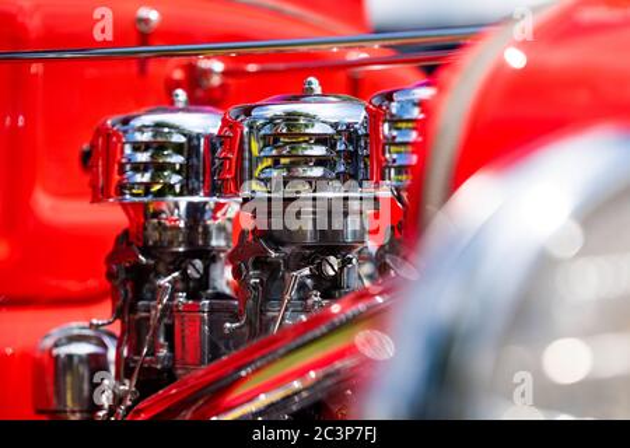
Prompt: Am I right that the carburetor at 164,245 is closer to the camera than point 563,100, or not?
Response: no

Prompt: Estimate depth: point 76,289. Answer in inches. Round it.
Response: 64

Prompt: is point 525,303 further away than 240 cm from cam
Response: no

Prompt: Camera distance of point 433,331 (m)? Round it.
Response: 0.97

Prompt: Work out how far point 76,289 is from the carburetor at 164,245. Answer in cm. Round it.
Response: 18

